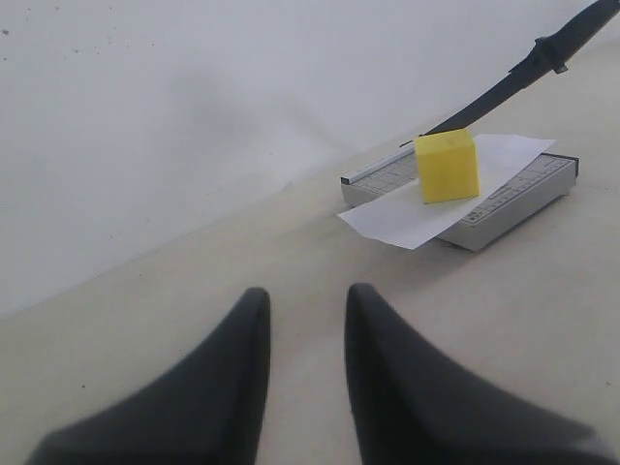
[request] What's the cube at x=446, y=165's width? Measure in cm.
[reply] ~6.2 cm
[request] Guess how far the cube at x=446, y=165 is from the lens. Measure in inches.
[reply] ~20.4 in
